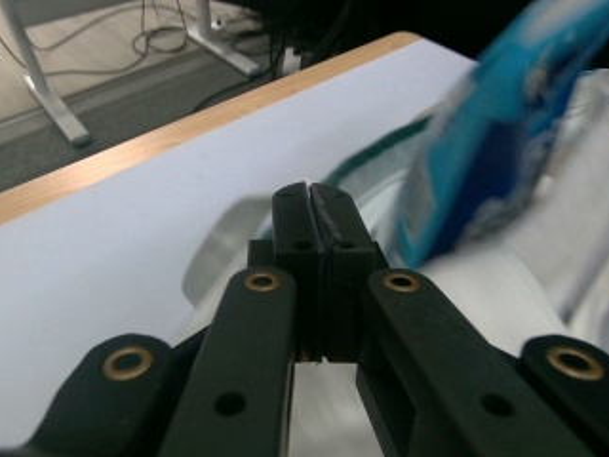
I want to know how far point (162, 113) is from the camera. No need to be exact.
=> 1494 millimetres
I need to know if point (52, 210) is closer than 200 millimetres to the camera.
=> no
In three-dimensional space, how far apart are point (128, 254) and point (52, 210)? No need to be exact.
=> 86 millimetres
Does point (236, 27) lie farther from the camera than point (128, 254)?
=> yes
